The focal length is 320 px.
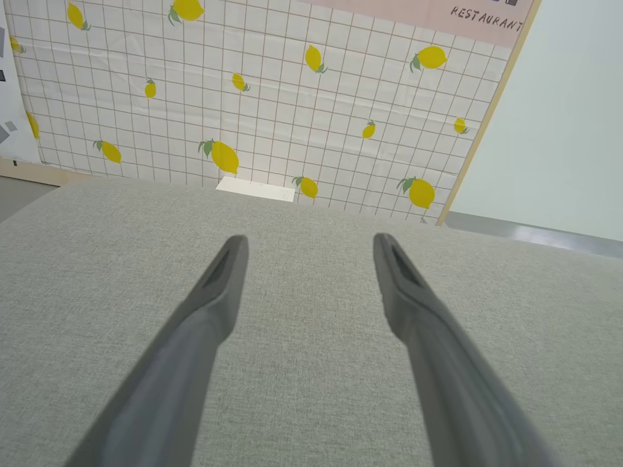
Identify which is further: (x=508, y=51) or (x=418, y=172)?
(x=418, y=172)

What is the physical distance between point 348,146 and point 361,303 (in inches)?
25.69

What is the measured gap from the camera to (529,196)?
1101 millimetres

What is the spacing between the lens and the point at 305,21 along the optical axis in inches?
27.64

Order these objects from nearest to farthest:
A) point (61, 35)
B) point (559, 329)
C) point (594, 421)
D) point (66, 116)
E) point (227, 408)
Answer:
point (227, 408) < point (594, 421) < point (559, 329) < point (61, 35) < point (66, 116)

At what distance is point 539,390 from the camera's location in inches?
9.45

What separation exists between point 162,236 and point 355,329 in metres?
0.207

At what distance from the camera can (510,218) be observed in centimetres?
114.9

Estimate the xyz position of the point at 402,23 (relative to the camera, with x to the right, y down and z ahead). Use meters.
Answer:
(0.204, -0.474, 0.702)

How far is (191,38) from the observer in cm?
72.1

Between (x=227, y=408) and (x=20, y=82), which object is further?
(x=20, y=82)

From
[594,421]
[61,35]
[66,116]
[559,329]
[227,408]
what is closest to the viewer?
[227,408]

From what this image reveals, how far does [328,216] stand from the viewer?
0.412 metres

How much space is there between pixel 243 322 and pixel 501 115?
3.405 feet

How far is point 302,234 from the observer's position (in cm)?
36.3

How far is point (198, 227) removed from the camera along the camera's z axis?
1.114ft

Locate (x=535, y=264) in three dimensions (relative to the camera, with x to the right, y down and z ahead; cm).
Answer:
(27.5, 3.8, 40.2)

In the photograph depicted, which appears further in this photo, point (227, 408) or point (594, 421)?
point (594, 421)

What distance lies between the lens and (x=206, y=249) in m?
0.310

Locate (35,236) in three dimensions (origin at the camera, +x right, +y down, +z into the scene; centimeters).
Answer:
(-26.5, 0.3, 28.8)

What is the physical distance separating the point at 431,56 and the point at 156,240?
74.2 centimetres

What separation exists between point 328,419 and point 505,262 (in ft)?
1.001

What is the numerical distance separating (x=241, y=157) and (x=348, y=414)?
78.7cm
